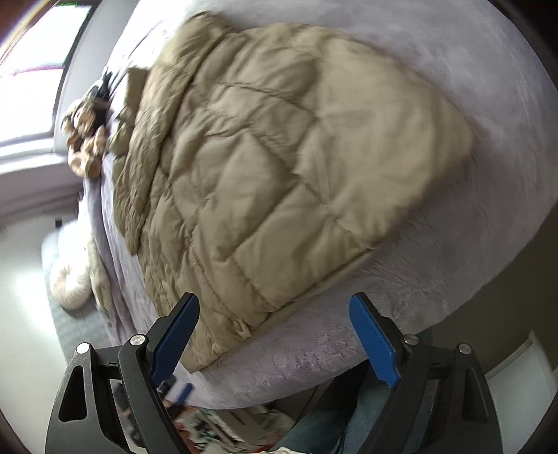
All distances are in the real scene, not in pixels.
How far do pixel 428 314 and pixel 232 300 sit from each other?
188 mm

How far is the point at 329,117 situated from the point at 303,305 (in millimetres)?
163

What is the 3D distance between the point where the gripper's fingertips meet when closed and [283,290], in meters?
0.045

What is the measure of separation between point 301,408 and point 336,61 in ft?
5.307

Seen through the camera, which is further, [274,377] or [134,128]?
[134,128]

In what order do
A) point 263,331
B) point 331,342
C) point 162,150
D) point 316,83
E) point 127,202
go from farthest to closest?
point 127,202, point 162,150, point 263,331, point 331,342, point 316,83

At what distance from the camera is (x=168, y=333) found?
0.250 ft

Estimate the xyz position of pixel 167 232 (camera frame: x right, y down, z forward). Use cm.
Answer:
(-15.3, -1.0, 28.8)

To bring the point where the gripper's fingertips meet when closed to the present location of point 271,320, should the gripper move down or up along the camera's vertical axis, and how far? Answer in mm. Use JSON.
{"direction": "down", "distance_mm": 45}

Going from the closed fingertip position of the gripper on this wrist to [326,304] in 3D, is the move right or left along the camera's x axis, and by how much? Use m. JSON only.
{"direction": "right", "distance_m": 0.049}

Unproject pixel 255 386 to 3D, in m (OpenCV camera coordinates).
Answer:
(-0.026, 0.221, 0.268)

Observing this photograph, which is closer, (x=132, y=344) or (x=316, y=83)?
(x=132, y=344)

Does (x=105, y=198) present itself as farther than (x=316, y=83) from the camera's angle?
Yes

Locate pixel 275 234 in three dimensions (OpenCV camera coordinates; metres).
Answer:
(0.002, -0.004, 0.171)

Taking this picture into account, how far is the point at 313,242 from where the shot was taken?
15.6 cm

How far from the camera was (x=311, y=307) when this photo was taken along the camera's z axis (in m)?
0.196

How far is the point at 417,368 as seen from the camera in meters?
0.051

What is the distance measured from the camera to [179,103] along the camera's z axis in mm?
233

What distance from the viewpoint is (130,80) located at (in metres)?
0.287

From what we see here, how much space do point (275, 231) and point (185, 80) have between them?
0.244 m

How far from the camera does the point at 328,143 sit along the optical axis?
140mm

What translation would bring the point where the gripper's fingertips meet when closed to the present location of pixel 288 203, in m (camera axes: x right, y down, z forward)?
(0.011, -0.063, 0.034)

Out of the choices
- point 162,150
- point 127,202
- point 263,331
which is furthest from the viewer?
point 127,202

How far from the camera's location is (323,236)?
151mm

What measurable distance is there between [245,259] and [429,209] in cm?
16.2

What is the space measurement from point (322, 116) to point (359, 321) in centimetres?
13.8

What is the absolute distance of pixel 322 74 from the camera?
5.18 inches
